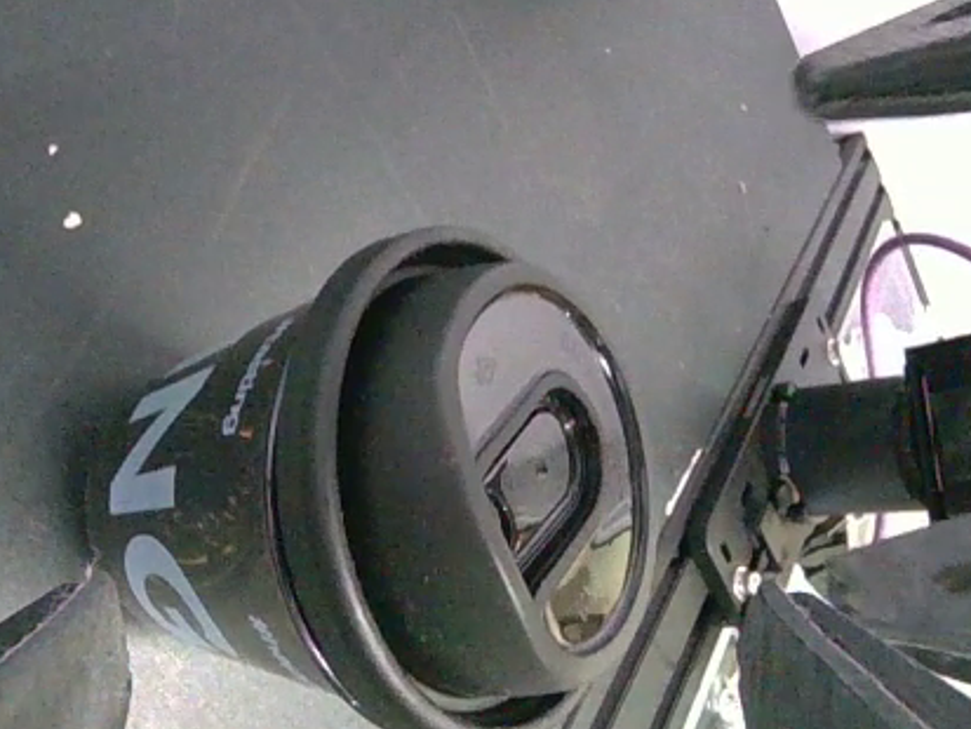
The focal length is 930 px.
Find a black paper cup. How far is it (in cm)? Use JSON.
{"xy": [363, 502], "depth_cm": 13.4}
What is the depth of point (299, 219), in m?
0.268
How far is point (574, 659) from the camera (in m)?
0.142
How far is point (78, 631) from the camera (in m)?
0.083
